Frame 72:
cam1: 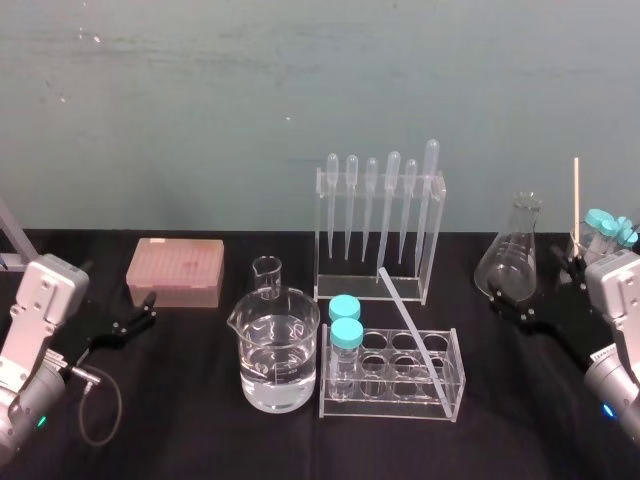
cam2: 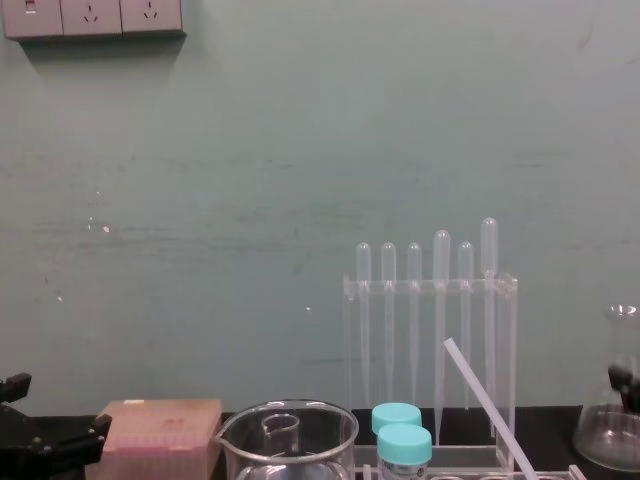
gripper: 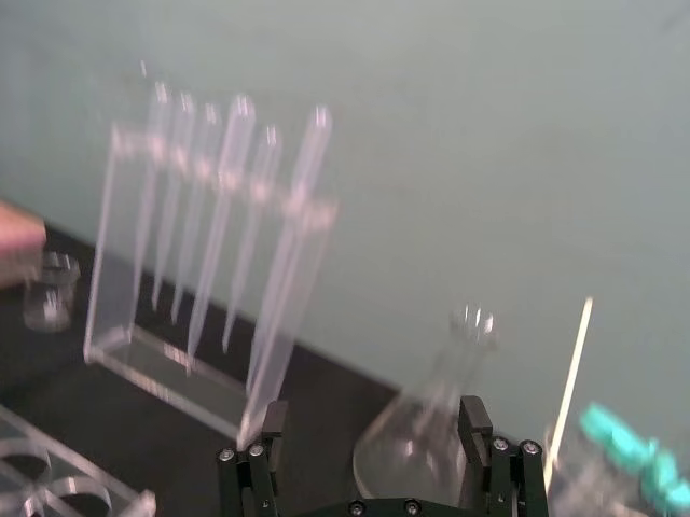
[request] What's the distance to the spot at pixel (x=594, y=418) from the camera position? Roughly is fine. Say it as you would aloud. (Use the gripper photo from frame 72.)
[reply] two hundred ninety-two millimetres
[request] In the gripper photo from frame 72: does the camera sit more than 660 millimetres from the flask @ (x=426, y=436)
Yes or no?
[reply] no
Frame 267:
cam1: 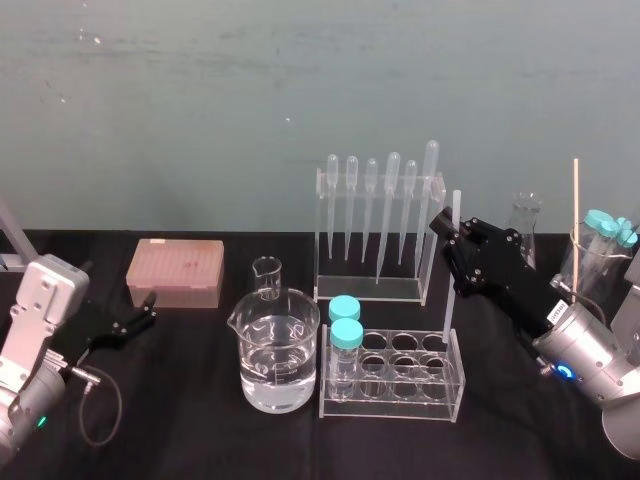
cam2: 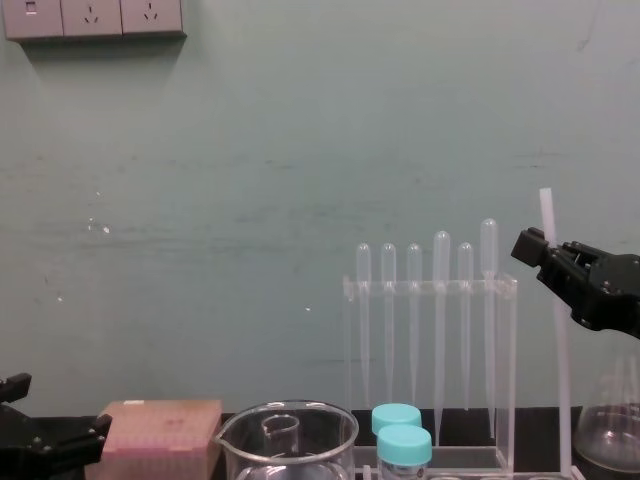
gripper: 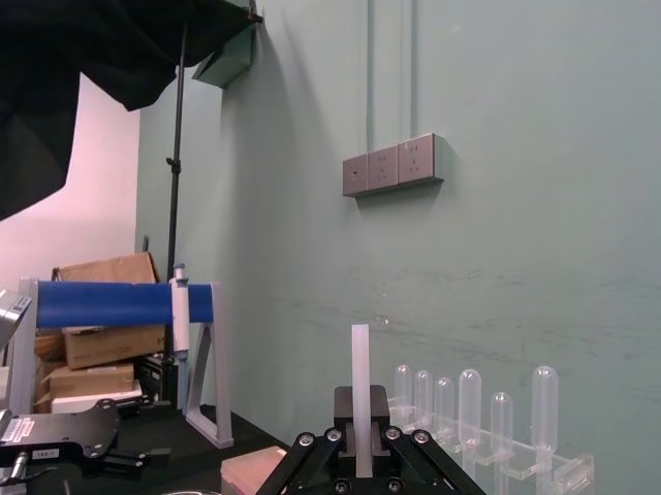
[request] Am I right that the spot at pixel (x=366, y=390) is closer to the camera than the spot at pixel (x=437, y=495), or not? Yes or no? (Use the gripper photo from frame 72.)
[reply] no
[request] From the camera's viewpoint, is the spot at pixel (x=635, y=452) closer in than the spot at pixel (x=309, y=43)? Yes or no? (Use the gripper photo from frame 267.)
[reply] yes
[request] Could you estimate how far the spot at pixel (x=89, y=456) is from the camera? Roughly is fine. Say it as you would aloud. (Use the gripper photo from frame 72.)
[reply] two hundred sixty-seven millimetres
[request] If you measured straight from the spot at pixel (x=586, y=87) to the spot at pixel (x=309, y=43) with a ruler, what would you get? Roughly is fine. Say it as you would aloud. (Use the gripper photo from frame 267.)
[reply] eight hundred five millimetres
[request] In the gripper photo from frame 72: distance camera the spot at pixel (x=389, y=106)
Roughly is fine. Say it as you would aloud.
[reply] six hundred twenty-four millimetres
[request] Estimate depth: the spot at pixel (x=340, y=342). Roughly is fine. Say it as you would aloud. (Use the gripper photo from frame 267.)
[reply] one thousand ten millimetres
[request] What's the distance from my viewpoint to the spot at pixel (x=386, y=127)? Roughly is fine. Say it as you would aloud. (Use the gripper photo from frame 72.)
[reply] six hundred thirty-three millimetres
